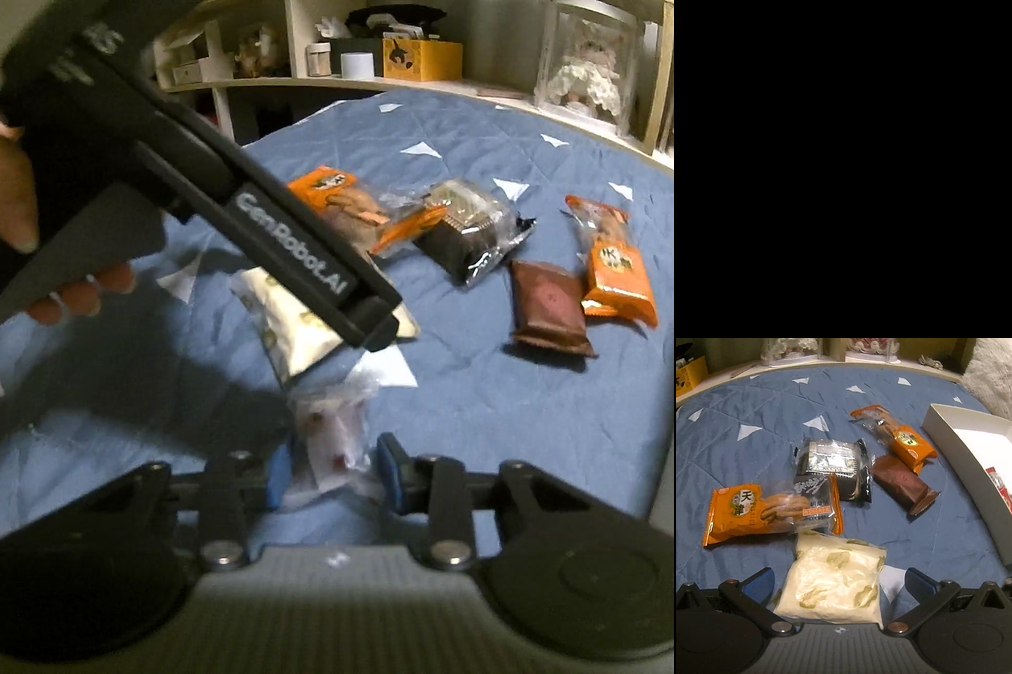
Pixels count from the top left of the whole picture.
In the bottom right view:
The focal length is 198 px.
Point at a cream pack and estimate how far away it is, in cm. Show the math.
Position in the image: (837, 582)
Edges: (788, 574), (879, 584)
Size in the image = √((879 − 788)² + (584 − 574)²) = 92 px
Real size ≈ 7.2 cm
Depth = focal length × real size / size in the image = 198 × 7.2 / 92 = 15.5 cm
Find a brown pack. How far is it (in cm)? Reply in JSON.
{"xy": [901, 484], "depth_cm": 21.1}
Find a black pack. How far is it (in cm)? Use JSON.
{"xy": [837, 468], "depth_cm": 18.8}
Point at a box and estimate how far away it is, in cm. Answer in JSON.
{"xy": [959, 458], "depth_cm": 23.6}
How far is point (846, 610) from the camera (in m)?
0.134
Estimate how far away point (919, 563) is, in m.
0.182
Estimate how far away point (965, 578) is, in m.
0.177
